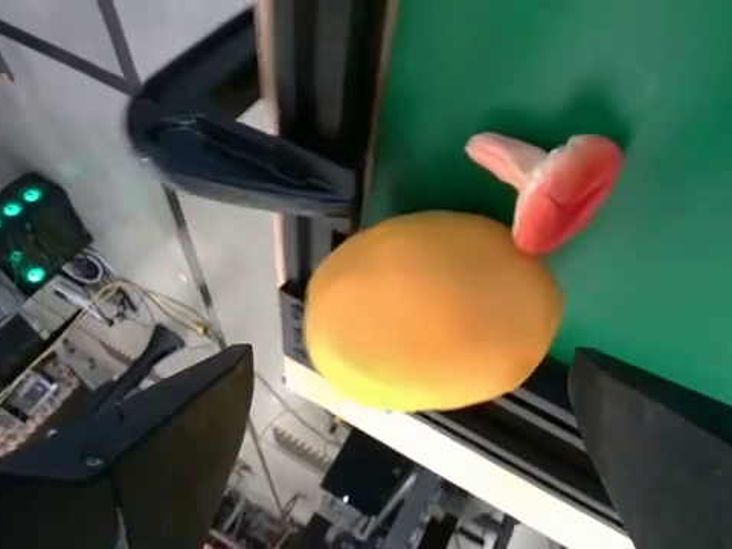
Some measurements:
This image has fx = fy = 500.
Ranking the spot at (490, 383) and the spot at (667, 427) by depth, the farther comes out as the spot at (490, 383).
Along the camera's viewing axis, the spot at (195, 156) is 5.6 inches out.
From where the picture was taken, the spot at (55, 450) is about 2.4 inches away.
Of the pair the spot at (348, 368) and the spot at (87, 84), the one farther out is the spot at (87, 84).
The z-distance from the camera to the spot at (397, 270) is 4.8 inches.
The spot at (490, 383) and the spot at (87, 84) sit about 81.9 inches from each other.
